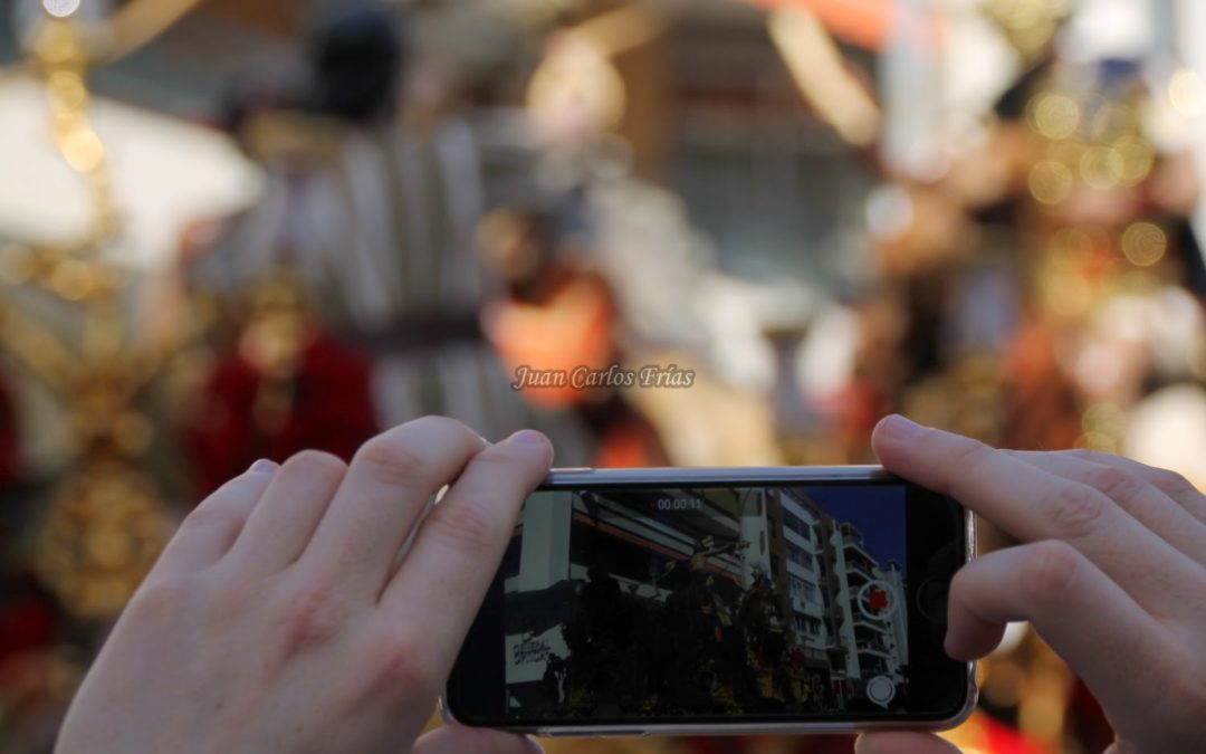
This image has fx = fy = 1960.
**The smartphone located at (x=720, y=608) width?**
About 69 millimeters.

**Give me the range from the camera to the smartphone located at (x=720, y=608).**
About 518 millimeters.

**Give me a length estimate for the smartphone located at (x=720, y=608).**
About 126 millimeters.

